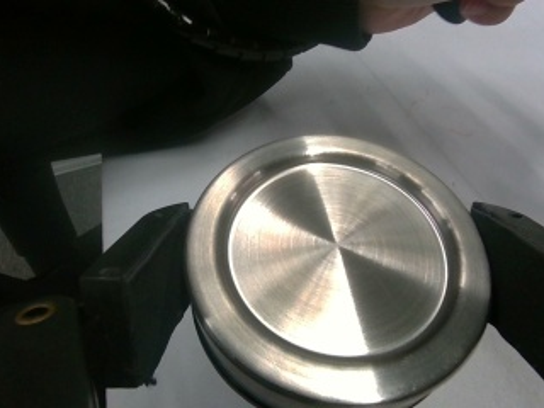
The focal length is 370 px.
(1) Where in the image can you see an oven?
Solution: Oven not visible.
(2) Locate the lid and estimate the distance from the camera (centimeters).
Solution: column 335, row 274, 7.3cm
